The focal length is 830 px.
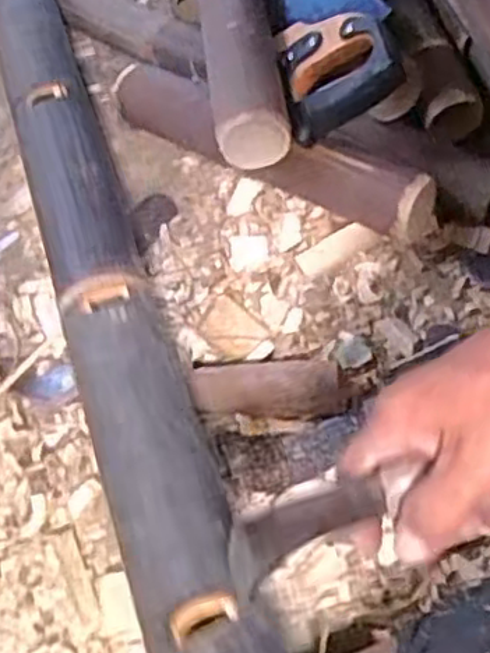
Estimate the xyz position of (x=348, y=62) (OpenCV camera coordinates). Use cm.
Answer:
(8.6, -22.0, 65.9)

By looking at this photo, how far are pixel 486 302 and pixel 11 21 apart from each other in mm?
490

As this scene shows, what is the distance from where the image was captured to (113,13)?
872mm

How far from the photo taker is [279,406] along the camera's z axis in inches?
24.77

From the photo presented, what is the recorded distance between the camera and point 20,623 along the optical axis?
1.994ft

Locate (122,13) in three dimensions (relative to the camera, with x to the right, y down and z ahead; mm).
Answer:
(-134, -341, 870)

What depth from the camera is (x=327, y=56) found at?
67.4cm

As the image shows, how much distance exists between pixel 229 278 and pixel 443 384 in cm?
34.9

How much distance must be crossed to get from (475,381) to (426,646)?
192 mm

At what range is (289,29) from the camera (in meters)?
0.709

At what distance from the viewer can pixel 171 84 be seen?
77.4 cm

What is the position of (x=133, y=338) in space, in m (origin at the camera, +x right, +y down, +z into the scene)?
(-0.074, 0.005, 0.580)

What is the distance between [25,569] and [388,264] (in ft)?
1.159

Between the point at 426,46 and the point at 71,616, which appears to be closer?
the point at 71,616

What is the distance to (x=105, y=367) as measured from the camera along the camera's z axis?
0.579 meters

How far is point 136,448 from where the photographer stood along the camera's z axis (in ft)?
1.781

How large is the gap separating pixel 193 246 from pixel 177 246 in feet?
0.047

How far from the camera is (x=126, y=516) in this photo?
532mm

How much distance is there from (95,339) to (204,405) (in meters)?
0.105
